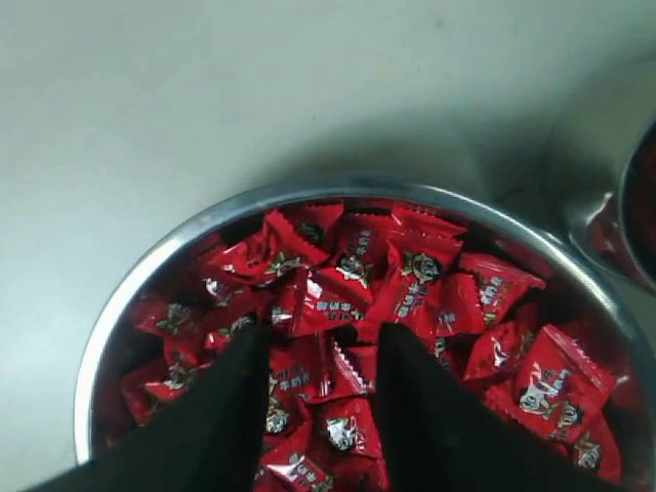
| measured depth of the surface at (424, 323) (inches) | 8 |
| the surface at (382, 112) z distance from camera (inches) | 8 |
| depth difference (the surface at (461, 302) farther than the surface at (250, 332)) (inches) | 4 |
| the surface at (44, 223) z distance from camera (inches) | 9 |
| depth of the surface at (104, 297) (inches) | 9 |
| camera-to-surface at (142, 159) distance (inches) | 9 |
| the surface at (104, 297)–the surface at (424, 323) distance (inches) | 6 |
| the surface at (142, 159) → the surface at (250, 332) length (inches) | 6 |
